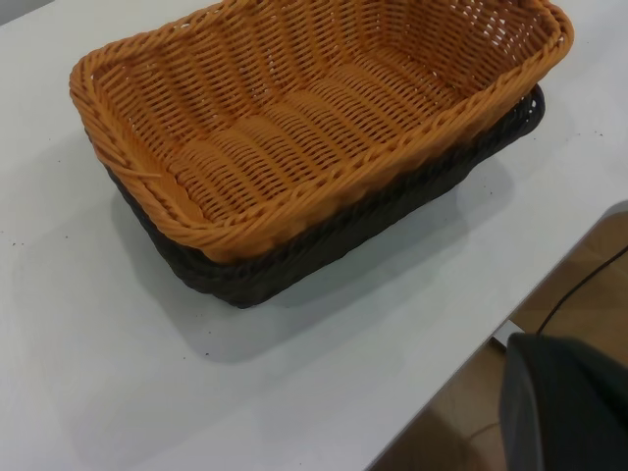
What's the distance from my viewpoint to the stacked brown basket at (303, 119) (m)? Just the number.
0.490
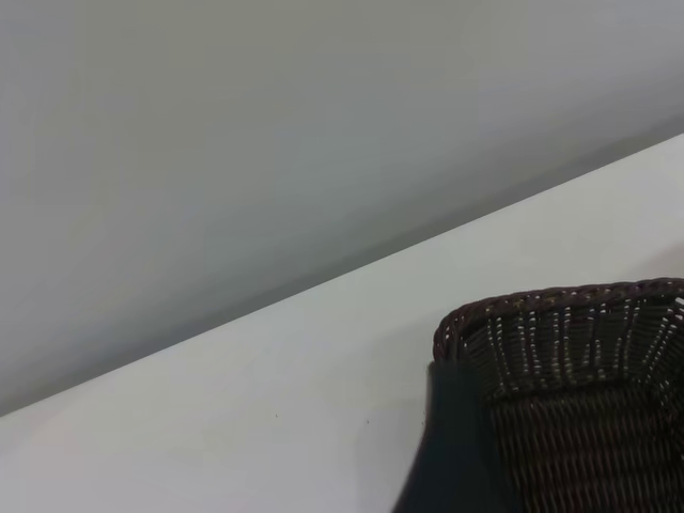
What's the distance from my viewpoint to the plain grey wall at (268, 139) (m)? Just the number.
0.572
